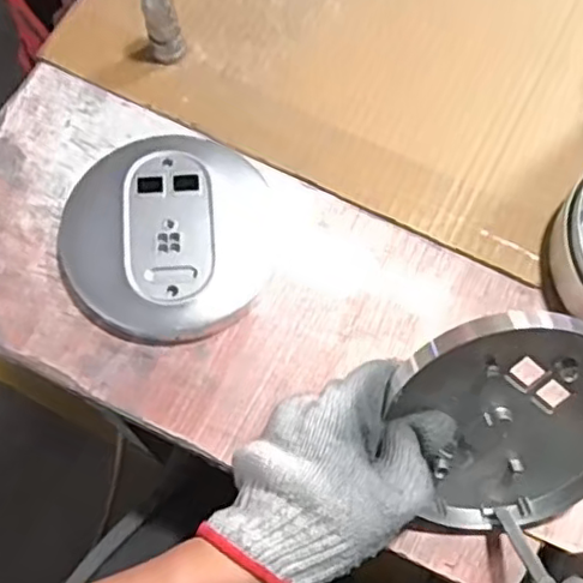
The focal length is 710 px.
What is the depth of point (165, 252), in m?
0.438
